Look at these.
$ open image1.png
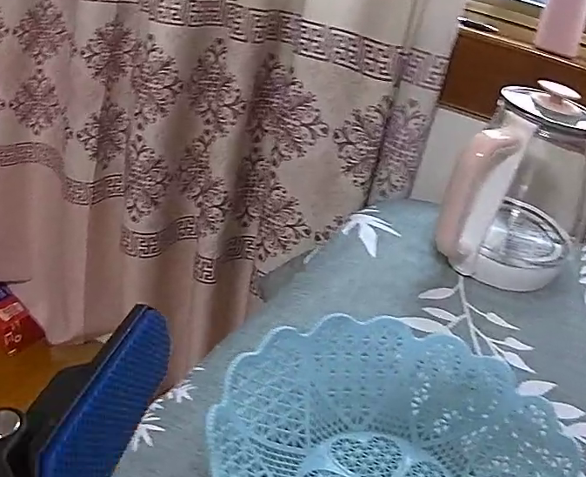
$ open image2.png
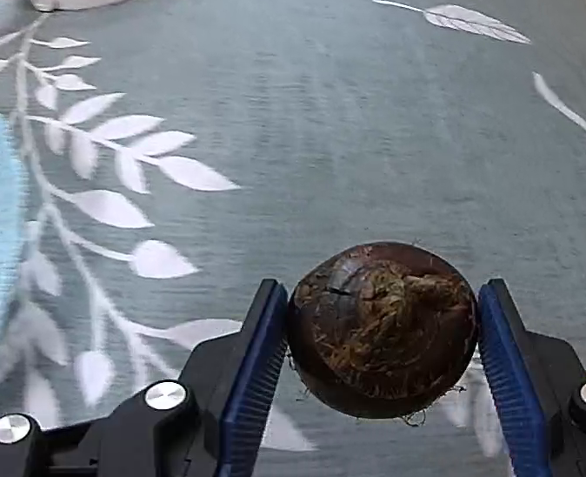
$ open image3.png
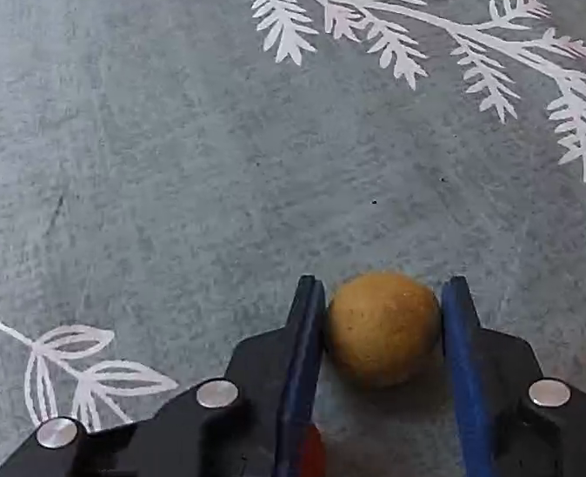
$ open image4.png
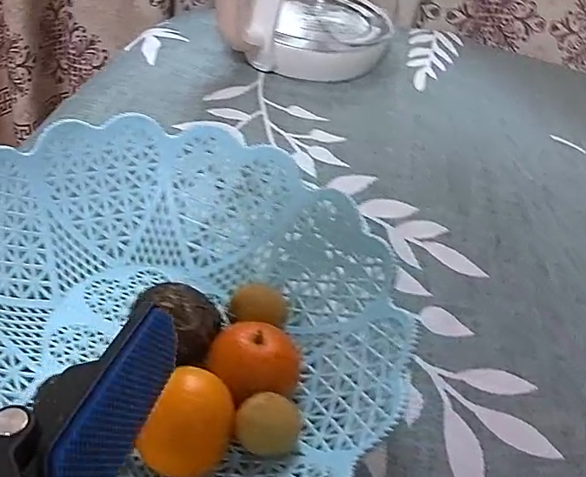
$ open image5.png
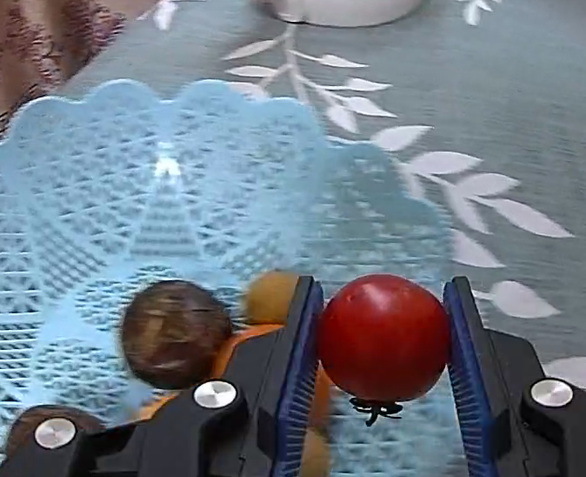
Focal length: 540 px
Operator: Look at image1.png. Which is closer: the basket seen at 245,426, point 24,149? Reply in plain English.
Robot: Depth-wise, of the basket seen at 245,426 and point 24,149, the nearer is the basket seen at 245,426.
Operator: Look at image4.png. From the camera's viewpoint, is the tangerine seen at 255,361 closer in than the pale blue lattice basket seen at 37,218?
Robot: Yes.
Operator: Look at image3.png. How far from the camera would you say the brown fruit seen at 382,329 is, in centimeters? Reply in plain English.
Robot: The distance between the lens and the brown fruit seen at 382,329 is 11.2 cm.
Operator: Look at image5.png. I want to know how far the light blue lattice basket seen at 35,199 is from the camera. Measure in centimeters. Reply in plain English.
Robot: The distance from the camera to the light blue lattice basket seen at 35,199 is 21.6 cm.
